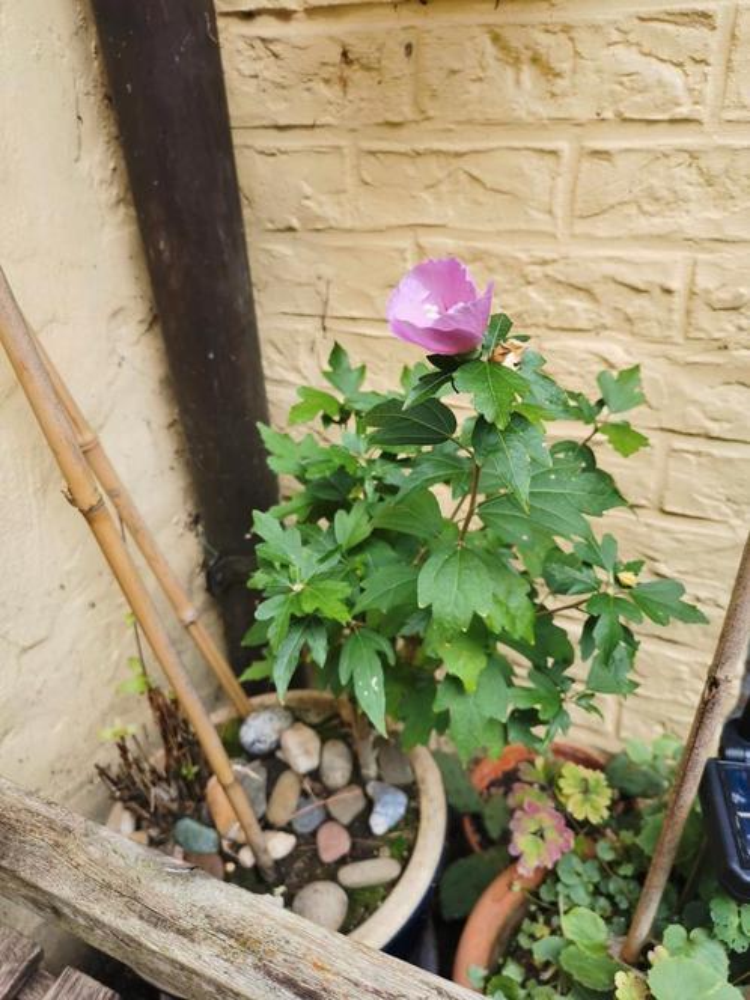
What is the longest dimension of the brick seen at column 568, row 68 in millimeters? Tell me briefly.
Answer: Estimated 210 mm.
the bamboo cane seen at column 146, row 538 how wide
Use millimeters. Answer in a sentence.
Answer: That'd be about 14 mm.
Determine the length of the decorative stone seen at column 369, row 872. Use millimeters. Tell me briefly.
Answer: 49 mm, roughly.
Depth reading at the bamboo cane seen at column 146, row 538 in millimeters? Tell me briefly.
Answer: 797 mm or so.
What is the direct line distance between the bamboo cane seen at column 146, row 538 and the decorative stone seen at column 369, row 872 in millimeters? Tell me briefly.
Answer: ~322 mm
